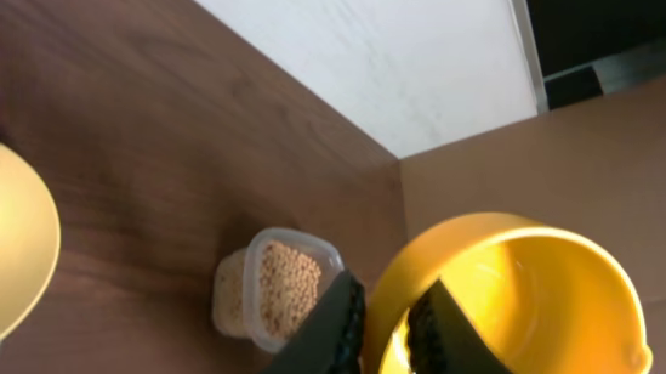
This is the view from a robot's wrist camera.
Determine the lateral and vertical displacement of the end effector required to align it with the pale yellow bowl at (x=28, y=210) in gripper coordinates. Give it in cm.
20.1 left; 5.0 down

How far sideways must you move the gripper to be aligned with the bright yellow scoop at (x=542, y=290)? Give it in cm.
5.1 right

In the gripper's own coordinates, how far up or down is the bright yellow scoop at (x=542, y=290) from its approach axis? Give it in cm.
2.6 down

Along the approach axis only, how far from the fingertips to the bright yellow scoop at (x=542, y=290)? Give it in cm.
2.7

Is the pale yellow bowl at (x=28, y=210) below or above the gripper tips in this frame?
above

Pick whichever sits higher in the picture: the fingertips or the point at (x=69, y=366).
the fingertips

